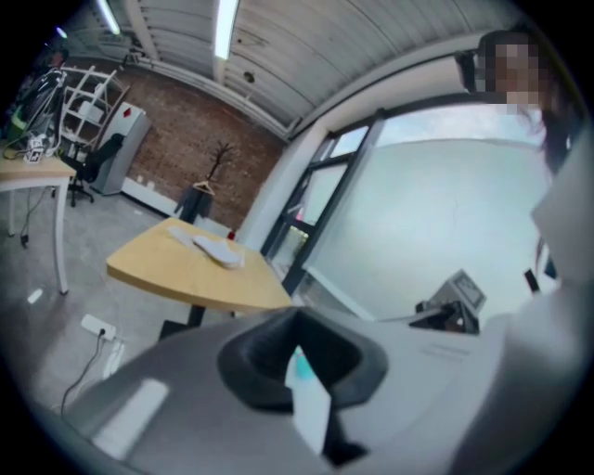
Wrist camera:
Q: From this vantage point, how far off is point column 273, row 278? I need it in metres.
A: Approximately 0.688 metres.
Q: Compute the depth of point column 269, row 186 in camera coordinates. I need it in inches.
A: 83.3 inches.
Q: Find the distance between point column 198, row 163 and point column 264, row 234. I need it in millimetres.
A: Close to 1956 millimetres.
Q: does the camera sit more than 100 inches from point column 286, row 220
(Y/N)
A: N.
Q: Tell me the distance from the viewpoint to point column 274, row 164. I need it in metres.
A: Point column 274, row 164 sits about 2.725 metres away.
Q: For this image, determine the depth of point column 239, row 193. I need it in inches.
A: I'd say 102.8 inches.
